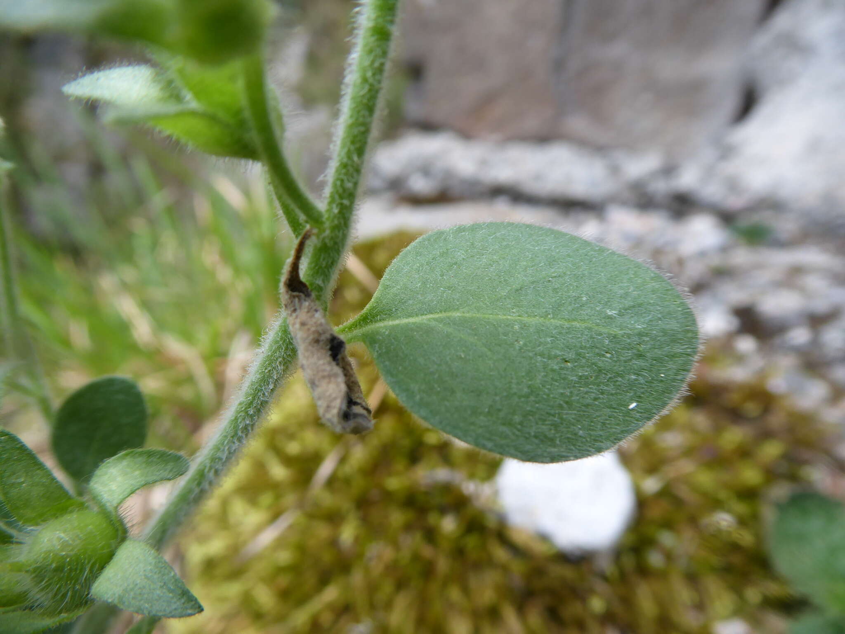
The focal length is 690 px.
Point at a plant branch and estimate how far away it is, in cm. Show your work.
Pixel: (274, 151)
Edges: (245, 60), (303, 229)
Apparent size = sqrt((303 - 245)^2 + (229 - 60)^2) = 179 px
Actual size: about 1.5 cm
Depth = focal length * actual size / apparent size = 690 * 1.5 / 179 = 5.8 cm
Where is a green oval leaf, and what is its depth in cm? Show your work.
Pixel: (529, 339)
Edges: (339, 329), (691, 364)
Apparent size = sqrt((691 - 339)^2 + (364 - 329)^2) = 354 px
Actual size: about 3.4 cm
Depth = focal length * actual size / apparent size = 690 * 3.4 / 354 = 6.6 cm
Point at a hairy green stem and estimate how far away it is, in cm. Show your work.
Pixel: (229, 432)
Edges: (154, 547), (290, 332)
Apparent size = sqrt((290 - 154)^2 + (547 - 332)^2) = 254 px
Actual size: about 2.5 cm
Depth = focal length * actual size / apparent size = 690 * 2.5 / 254 = 6.8 cm
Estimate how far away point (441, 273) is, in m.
0.07
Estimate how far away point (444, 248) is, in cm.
6.9
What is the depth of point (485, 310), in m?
0.07
